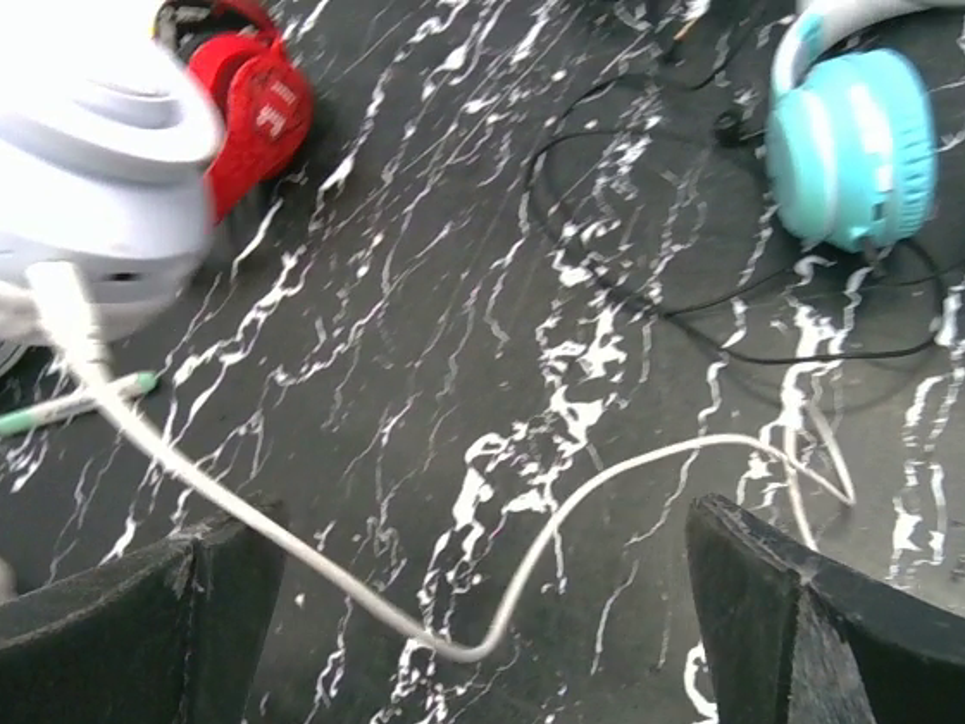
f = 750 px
How far is the red headphones in front of your fingers, counting only the direction they point? about 0.39m
Does reaching the red headphones mean moving the hand left or right? left
